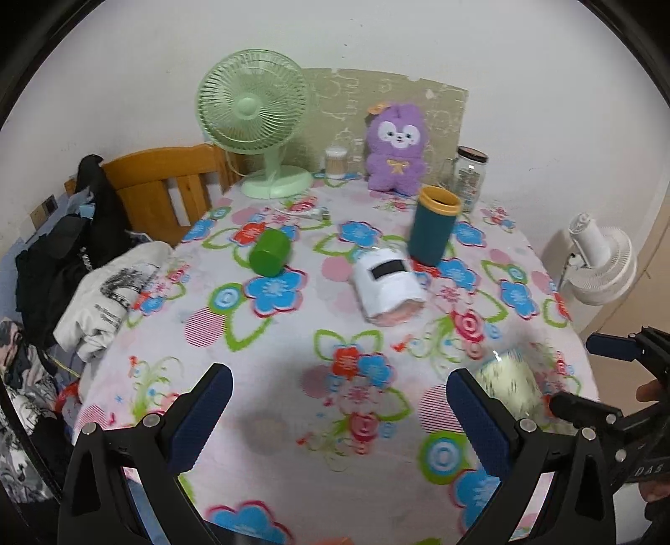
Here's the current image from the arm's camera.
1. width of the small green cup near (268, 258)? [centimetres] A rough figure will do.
5 cm
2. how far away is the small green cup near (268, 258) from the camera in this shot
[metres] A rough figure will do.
0.33 m
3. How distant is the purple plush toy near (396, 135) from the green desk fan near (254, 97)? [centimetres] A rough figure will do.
31 cm
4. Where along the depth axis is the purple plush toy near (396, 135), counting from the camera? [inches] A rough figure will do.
19 in
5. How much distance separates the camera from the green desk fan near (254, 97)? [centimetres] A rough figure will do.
33 cm
